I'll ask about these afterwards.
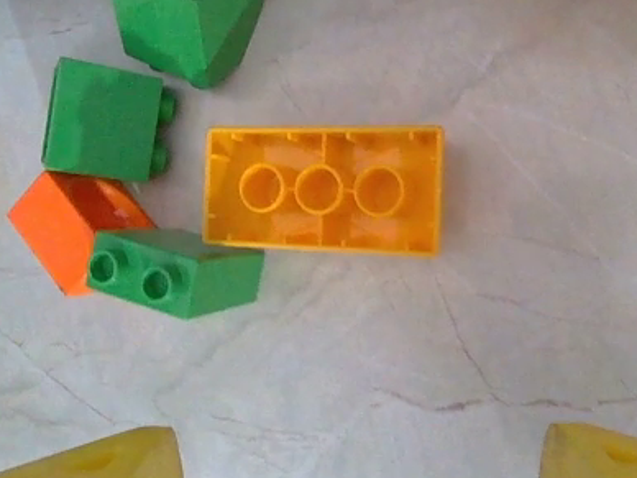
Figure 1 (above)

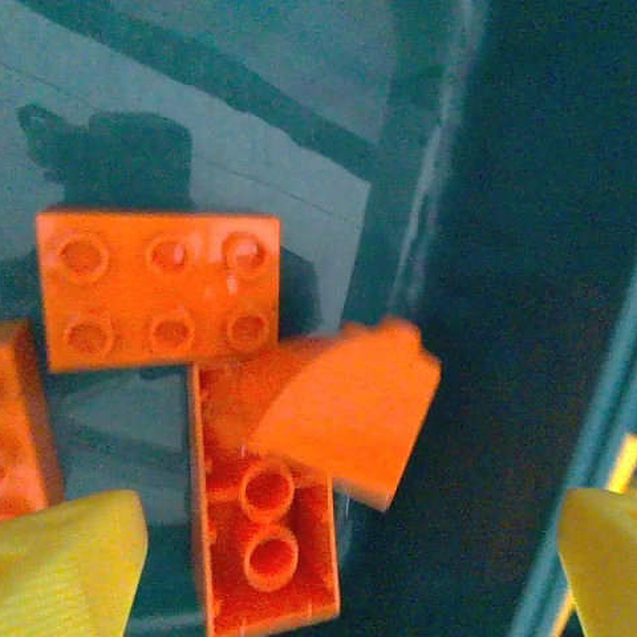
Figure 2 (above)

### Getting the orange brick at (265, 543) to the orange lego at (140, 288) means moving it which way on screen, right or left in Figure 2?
left

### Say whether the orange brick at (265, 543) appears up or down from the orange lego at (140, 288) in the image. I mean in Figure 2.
down

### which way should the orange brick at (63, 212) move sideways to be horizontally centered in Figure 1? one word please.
right

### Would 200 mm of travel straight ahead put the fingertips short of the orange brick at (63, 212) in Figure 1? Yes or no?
no

